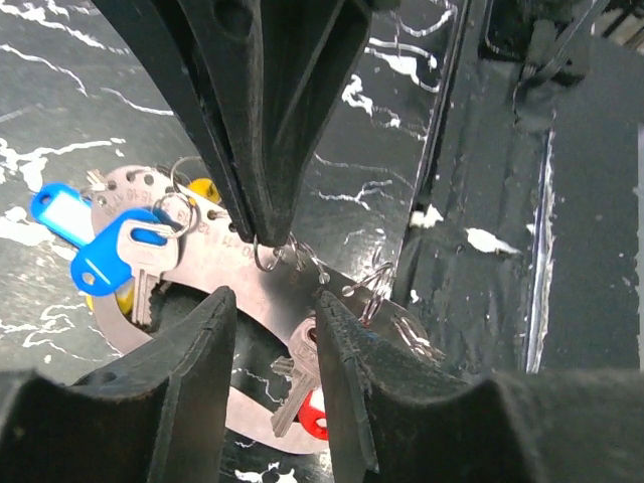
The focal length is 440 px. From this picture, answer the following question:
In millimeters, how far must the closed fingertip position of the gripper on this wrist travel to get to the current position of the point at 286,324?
23

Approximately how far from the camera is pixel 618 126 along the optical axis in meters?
0.288

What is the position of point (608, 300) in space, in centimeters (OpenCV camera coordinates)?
(14.8, 3.1, 23.8)

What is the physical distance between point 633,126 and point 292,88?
265 mm

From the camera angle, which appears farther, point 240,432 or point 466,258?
point 466,258

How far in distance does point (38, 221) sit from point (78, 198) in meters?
0.023

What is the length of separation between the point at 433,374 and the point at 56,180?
208mm

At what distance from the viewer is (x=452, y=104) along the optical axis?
10.78 inches

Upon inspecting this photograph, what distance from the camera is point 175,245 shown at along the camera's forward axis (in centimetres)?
16.8

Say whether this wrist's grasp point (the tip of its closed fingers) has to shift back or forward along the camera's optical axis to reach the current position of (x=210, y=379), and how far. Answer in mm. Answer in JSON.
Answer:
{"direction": "back", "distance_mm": 53}

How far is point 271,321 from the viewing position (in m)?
0.168

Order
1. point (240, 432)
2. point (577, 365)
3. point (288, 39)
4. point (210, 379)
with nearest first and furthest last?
point (210, 379) < point (288, 39) < point (240, 432) < point (577, 365)

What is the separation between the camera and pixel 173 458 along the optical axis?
64 millimetres

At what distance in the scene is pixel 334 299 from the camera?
0.130 meters

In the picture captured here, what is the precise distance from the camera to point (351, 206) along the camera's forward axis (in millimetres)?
233

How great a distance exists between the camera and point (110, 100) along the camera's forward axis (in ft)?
0.756

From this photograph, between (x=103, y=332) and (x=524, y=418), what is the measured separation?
0.186 metres

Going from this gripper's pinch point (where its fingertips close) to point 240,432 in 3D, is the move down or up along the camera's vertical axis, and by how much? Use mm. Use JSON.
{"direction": "down", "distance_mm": 58}

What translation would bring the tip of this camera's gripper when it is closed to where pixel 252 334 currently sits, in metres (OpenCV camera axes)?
(-0.016, 0.024, 0.050)

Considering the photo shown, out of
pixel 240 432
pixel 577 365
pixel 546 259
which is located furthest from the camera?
pixel 546 259

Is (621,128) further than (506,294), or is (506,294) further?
(621,128)

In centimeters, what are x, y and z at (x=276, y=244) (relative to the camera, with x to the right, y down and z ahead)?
(-1.6, 0.1, 14.6)

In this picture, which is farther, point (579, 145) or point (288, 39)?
point (579, 145)

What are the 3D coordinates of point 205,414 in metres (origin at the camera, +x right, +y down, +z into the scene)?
(-0.025, 0.037, 0.090)

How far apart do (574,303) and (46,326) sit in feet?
0.840

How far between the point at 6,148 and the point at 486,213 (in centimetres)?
25.8

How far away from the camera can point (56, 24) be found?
0.243 m
